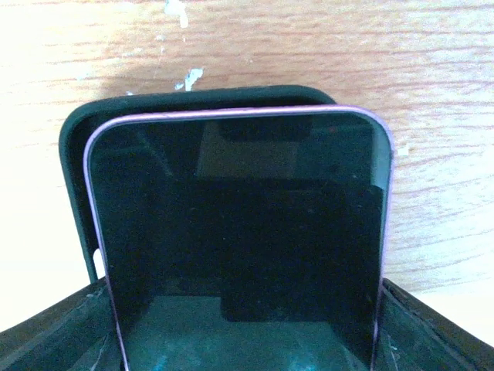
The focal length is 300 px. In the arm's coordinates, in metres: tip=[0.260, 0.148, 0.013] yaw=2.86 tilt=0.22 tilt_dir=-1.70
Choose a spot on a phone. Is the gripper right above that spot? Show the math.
Phone: pixel (239, 218)
Going straight down, the gripper lands at: (251, 287)
Error right in the image ~ -0.002 m
Error up in the image ~ 0.030 m
Image right, in the arm's axes = (cos(yaw), sin(yaw)) = (cos(2.86), sin(2.86)) = (-0.961, 0.278)
Image up, in the arm's axes = (-sin(yaw), cos(yaw)) = (-0.278, -0.961)
Move = error right * image right + error up * image up = -0.002 * (-0.961, 0.278) + 0.030 * (-0.278, -0.961) = (-0.006, -0.029) m
New position = tip + move = (0.260, 0.148) + (-0.006, -0.029) = (0.254, 0.119) m
Distance to move = sqrt((-0.006)**2 + (-0.029)**2) = 0.030 m
Lined up (within 0.02 m)? 0.030 >= 0.02, so no
